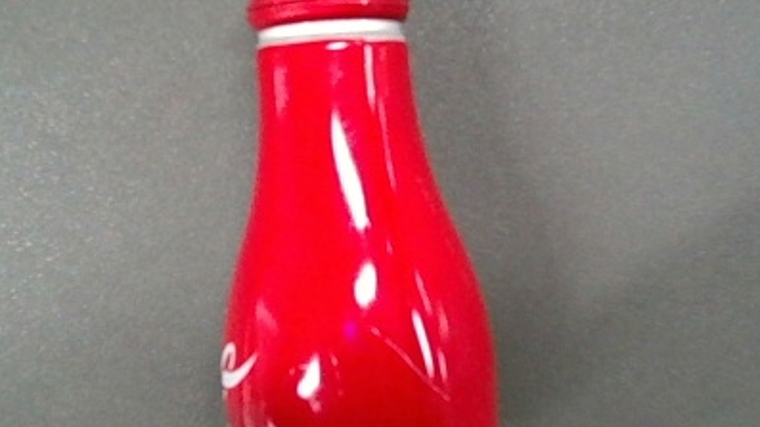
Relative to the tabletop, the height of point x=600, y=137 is 0.0 cm.
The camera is 16.2 cm above the tabletop.
